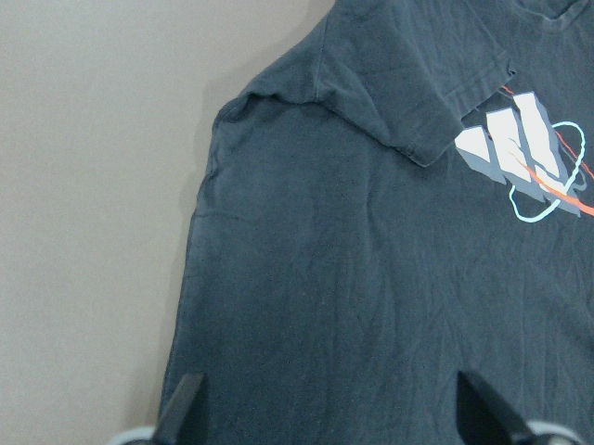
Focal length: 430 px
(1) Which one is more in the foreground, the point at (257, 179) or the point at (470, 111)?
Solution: point at (257, 179)
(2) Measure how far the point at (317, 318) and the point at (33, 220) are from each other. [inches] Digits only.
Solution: 6.3
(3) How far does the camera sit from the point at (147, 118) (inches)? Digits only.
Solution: 9.6
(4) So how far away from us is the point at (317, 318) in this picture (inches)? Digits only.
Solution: 10.2
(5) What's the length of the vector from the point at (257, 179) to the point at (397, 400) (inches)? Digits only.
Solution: 6.5
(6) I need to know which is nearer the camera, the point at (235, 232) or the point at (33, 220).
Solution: point at (33, 220)
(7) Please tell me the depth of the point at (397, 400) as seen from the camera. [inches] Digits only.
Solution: 10.6
